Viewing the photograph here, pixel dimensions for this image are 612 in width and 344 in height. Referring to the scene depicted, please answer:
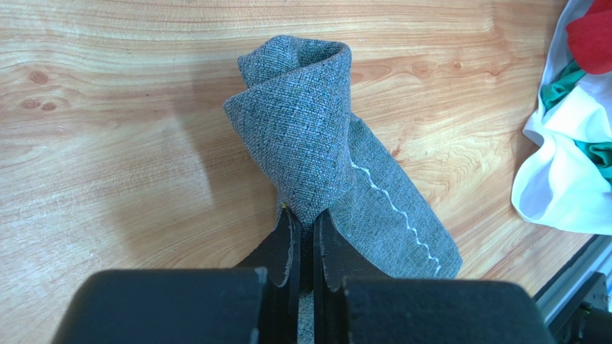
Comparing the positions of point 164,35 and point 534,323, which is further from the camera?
point 164,35

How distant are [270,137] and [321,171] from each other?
0.077 feet

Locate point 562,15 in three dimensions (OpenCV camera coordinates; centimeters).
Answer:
(29.3, -18.6, 35.8)

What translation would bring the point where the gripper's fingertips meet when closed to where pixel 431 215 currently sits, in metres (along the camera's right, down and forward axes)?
(0.093, 0.012, 0.087)

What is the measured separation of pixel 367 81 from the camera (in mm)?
208

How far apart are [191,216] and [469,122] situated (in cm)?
24.2

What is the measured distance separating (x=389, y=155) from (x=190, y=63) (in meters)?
0.13

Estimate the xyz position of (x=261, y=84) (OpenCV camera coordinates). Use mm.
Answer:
(-18, -34, 117)

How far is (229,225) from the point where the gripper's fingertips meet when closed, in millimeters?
43

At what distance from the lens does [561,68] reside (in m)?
0.36

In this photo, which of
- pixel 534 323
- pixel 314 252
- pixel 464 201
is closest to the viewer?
pixel 534 323

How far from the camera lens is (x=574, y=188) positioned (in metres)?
0.31

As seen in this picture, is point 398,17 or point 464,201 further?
point 464,201

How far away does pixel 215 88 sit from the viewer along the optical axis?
0.508 ft

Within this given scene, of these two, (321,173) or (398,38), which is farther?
(398,38)

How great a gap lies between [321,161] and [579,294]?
1.503ft

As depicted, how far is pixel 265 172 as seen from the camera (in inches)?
5.06

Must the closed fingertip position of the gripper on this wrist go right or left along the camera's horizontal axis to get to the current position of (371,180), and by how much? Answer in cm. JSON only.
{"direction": "right", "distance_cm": 4.1}

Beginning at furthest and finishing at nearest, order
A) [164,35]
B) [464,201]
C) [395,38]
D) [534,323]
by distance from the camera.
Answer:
[464,201], [395,38], [164,35], [534,323]

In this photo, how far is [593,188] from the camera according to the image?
32.9 centimetres

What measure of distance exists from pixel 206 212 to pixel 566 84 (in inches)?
15.70

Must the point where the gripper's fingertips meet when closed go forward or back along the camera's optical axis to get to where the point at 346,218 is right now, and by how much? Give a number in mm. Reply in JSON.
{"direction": "forward", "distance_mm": 38}

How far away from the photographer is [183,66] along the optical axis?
0.15 meters

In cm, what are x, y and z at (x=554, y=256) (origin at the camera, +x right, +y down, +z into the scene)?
(29.4, 9.9, 37.0)

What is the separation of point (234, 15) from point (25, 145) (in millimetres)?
108

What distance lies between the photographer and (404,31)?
0.23m

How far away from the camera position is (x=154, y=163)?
14.1 cm
